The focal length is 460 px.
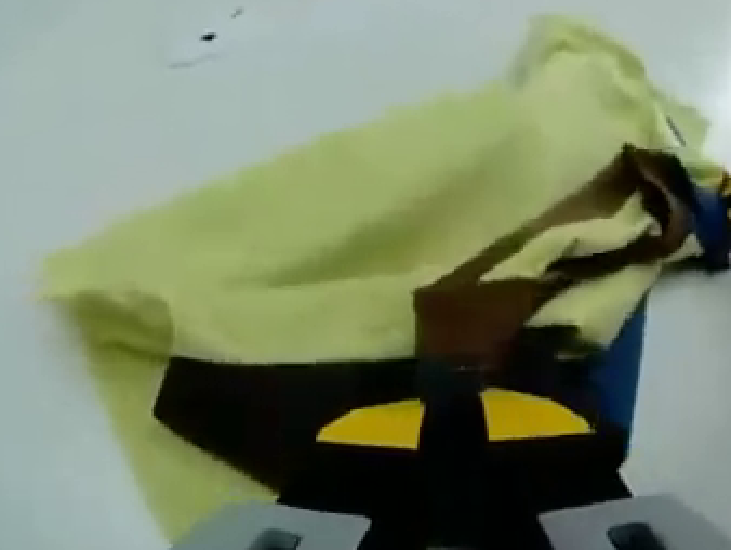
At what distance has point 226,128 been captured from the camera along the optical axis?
21.7 cm

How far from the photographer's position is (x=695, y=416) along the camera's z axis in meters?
0.145

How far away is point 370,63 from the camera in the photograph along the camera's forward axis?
0.833 feet

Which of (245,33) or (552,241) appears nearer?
(552,241)

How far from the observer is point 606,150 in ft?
0.612

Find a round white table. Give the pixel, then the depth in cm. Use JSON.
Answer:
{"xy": [87, 55], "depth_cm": 25.2}

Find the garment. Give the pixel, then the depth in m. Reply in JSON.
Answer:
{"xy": [390, 239], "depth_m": 0.164}

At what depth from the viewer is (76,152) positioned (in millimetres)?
205

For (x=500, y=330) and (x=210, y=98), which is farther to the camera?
(x=210, y=98)

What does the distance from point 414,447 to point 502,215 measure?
0.367ft

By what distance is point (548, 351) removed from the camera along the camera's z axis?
0.461 feet

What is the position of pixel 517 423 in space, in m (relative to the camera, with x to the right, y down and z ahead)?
(0.030, 0.032, 0.088)

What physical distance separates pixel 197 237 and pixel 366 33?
0.191 meters

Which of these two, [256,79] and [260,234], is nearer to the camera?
[260,234]

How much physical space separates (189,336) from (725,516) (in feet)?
0.654

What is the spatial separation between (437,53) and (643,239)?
0.591 ft

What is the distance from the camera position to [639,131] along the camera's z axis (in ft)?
0.682

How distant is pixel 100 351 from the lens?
15.2 cm

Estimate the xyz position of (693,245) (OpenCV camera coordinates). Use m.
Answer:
(0.147, -0.007, 0.171)
